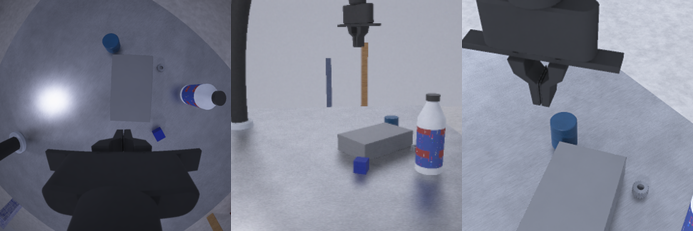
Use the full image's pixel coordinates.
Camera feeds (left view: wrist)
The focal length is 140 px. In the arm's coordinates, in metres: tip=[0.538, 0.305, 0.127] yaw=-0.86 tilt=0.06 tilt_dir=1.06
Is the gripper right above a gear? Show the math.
Gear: at (159, 69)
Where the gripper would land: (128, 110)
Offset right in the image ≈ 0.088 m
Offset up in the image ≈ 0.113 m
Image right, in the arm's axes = (cos(yaw), sin(yaw)) = (cos(-0.86), sin(-0.86)) = (0.652, -0.758)
Image up, in the arm's axes = (-sin(yaw), cos(yaw)) = (0.758, 0.652)
Move = offset right × image right + offset up × image up = 0.088 × (0.652, -0.758) + 0.113 × (0.758, 0.652) = (0.143, 0.007) m
Goal = tip + move = (0.538, 0.305) + (0.143, 0.007) = (0.681, 0.312) m
Length of the move = √(0.143² + 0.007²) = 0.143 m
Lined up (within 0.02 m)? 0.143 ≥ 0.02, so no
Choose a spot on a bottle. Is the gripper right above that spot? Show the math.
Bottle: at (202, 96)
Where the gripper would land: (128, 110)
Offset right in the image ≈ 0.161 m
Offset up in the image ≈ 0.043 m
Image right, in the arm's axes = (cos(yaw), sin(yaw)) = (cos(-0.86), sin(-0.86)) = (0.652, -0.758)
Image up, in the arm's axes = (-sin(yaw), cos(yaw)) = (0.758, 0.652)
Move = offset right × image right + offset up × image up = 0.161 × (0.652, -0.758) + 0.043 × (0.758, 0.652) = (0.138, -0.094) m
Goal = tip + move = (0.538, 0.305) + (0.138, -0.094) = (0.676, 0.211) m
Length of the move = √(0.138² + (-0.094)²) = 0.167 m
Lined up (within 0.02 m)? 0.167 ≥ 0.02, so no
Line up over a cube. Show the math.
Cube: at (158, 134)
Where the gripper would land: (128, 110)
Offset right in the image ≈ 0.084 m
Offset up in the image ≈ -0.072 m
Image right, in the arm's axes = (cos(yaw), sin(yaw)) = (cos(-0.86), sin(-0.86)) = (0.652, -0.758)
Image up, in the arm's axes = (-sin(yaw), cos(yaw)) = (0.758, 0.652)
Move = offset right × image right + offset up × image up = 0.084 × (0.652, -0.758) + (-0.072) × (0.758, 0.652) = (0.000, -0.111) m
Goal = tip + move = (0.538, 0.305) + (0.000, -0.111) = (0.538, 0.194) m
Length of the move = √(0.000² + (-0.111)²) = 0.111 m
Lined up already (within 0.02 m)? 0.111 ≥ 0.02, so no
